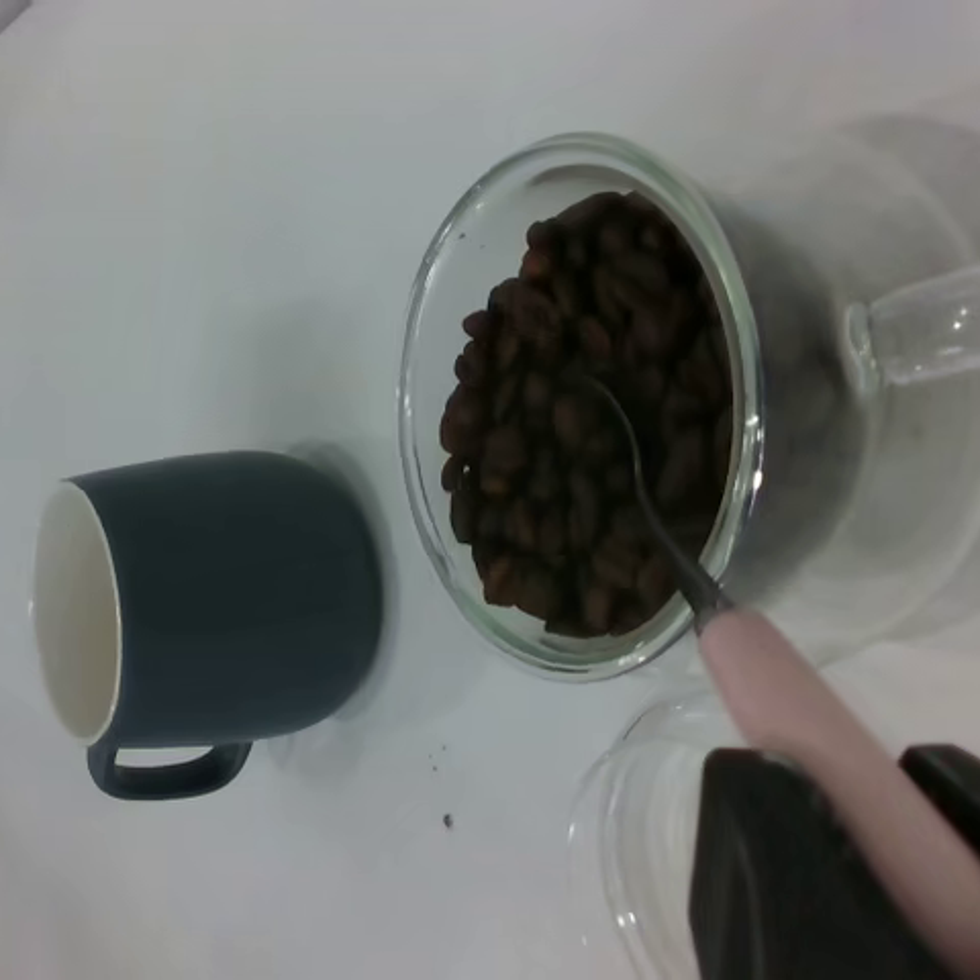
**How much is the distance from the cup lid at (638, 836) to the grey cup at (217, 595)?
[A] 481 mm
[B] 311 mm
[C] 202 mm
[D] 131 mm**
[D] 131 mm

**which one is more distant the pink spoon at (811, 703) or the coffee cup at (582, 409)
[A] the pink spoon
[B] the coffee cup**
[B] the coffee cup

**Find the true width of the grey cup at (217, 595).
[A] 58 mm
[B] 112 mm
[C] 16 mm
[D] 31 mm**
[B] 112 mm

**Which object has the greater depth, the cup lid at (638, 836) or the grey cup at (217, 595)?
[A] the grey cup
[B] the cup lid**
[A] the grey cup

